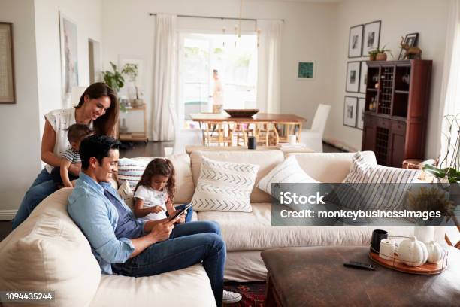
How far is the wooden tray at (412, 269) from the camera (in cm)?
215.4
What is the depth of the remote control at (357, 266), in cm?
214.8
